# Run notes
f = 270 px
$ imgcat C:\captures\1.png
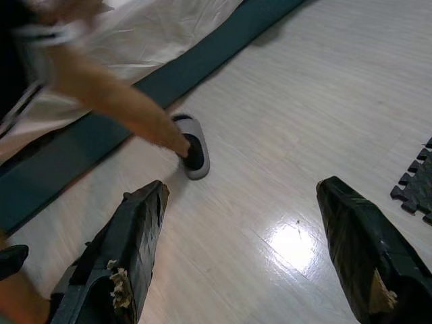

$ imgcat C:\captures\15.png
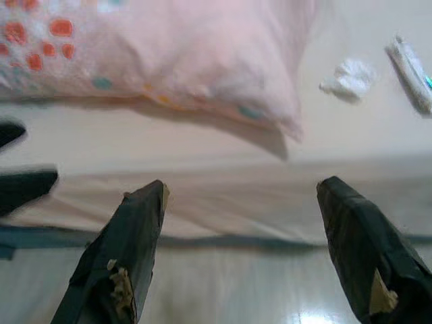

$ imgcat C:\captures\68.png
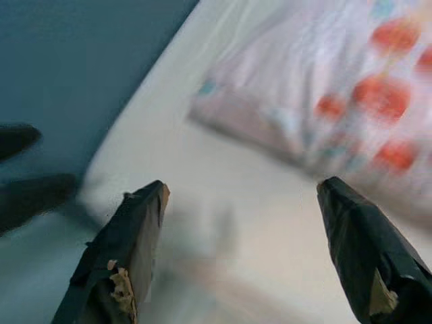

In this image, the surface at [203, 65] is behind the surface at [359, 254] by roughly 45 cm.
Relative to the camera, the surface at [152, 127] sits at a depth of 47 cm.
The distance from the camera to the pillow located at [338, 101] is 27 cm.
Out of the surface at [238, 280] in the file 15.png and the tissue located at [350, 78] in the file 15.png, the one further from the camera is the surface at [238, 280] in the file 15.png.
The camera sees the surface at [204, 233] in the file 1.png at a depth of 78 cm.
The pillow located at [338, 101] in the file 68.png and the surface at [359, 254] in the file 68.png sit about 22 cm from each other.
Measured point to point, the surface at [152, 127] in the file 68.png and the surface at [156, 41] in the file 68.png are 20 cm apart.
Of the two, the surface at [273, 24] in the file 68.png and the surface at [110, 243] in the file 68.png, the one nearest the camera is the surface at [110, 243] in the file 68.png.
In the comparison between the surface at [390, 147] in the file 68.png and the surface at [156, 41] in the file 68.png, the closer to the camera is the surface at [390, 147] in the file 68.png.
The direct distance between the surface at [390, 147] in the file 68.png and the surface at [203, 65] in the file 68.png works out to 37 cm.
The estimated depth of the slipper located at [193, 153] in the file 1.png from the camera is 83 cm.
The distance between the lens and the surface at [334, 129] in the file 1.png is 89 cm.
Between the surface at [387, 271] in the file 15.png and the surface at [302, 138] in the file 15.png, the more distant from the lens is the surface at [302, 138] in the file 15.png.
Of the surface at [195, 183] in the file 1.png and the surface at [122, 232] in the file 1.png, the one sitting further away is the surface at [195, 183] in the file 1.png.
